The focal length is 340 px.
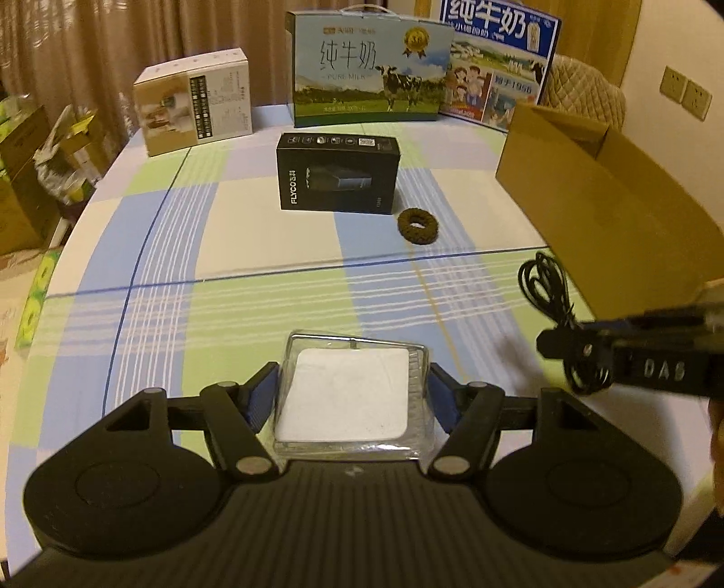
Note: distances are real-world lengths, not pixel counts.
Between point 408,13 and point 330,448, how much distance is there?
1274 millimetres

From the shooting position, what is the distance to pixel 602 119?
0.670 meters

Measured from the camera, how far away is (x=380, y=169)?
1.103 ft

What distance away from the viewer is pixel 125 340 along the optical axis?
0.821 feet

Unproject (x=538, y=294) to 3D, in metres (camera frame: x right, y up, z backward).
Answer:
(0.118, -0.005, -0.192)

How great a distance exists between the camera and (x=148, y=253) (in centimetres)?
31.9

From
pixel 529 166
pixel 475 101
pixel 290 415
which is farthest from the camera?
pixel 475 101

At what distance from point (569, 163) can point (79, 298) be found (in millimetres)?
552

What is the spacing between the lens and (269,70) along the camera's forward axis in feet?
3.983

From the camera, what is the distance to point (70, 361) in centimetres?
22.6

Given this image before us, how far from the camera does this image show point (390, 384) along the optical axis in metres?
0.139

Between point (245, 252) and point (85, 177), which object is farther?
point (85, 177)

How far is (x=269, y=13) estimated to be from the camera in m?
1.031

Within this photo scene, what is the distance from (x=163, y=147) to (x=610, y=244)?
624mm

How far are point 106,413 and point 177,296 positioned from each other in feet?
0.423

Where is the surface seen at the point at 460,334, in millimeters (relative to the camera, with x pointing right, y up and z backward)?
(93, -41, -283)

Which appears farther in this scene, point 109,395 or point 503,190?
point 503,190

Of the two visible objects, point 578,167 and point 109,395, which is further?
point 578,167

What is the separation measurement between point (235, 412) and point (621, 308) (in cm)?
34.6

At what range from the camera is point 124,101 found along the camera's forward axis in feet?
3.505

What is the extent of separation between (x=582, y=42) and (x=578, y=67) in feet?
0.298

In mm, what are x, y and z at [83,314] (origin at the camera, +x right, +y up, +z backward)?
(-274, -28, -261)

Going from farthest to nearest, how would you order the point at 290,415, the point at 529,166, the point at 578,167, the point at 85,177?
the point at 85,177 → the point at 529,166 → the point at 578,167 → the point at 290,415
